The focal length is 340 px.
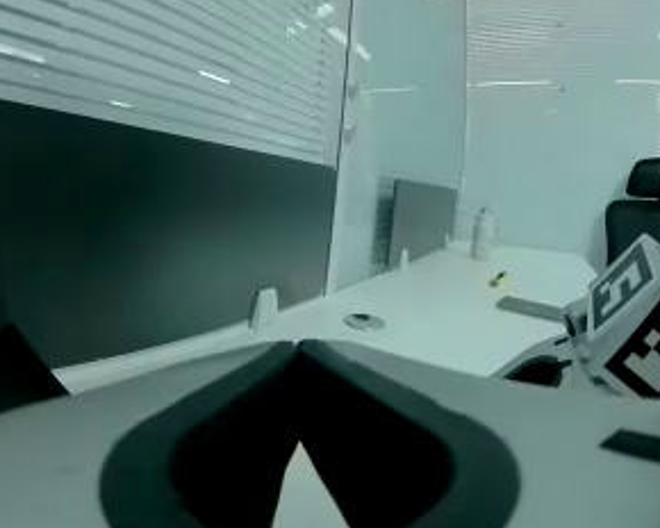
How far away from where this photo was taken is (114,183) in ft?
0.897

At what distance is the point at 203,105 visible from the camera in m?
0.378

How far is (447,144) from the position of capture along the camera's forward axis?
4.389 ft

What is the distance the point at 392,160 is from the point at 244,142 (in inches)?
20.94

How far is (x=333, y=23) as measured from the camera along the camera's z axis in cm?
55.5

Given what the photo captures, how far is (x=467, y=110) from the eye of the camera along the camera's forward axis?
1.604 m

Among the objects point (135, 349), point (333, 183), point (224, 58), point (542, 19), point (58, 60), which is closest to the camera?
point (58, 60)

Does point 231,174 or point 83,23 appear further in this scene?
point 231,174

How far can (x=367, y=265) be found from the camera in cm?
86.5

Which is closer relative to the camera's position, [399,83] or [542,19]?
[399,83]

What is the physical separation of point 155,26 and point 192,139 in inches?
5.69

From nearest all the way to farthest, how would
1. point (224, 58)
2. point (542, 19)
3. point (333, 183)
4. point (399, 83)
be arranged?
point (224, 58)
point (333, 183)
point (399, 83)
point (542, 19)

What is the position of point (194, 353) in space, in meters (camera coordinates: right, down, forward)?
(-0.157, 0.112, 0.400)

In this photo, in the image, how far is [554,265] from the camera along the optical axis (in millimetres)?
1180

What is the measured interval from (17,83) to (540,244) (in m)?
1.873

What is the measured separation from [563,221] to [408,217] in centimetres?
103.1

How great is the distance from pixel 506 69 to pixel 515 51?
0.111 meters

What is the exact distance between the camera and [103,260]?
0.286m

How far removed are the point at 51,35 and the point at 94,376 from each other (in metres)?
0.335

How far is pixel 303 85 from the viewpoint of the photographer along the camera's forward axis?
0.529m

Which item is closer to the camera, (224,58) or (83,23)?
(83,23)

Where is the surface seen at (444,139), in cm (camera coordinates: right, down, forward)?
(47.6, -48.2, 129.6)

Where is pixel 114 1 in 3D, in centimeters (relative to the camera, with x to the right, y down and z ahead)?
(-22.5, -26.0, 24.2)
